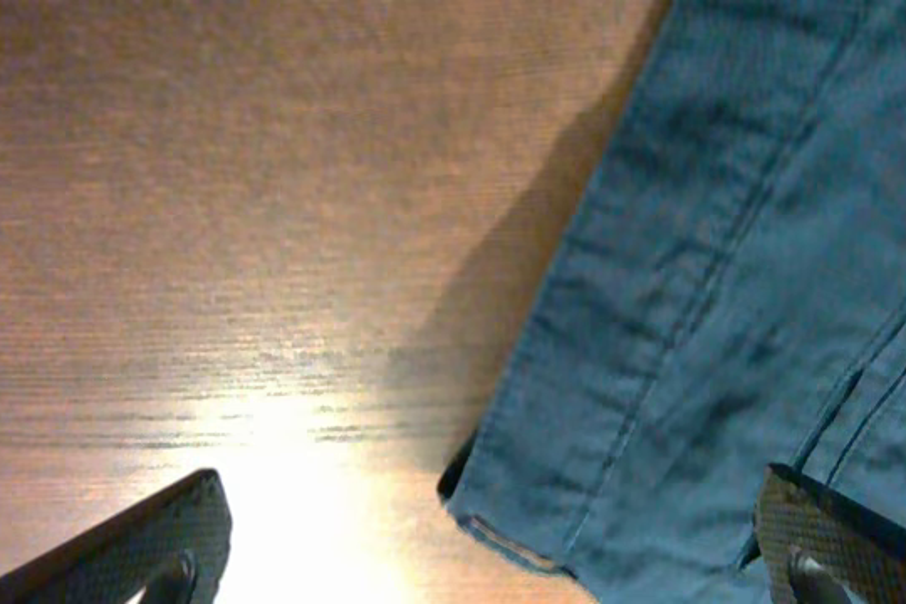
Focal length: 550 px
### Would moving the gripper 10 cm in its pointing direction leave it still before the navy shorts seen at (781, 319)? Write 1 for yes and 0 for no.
0

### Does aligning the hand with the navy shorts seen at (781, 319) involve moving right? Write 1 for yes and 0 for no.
1

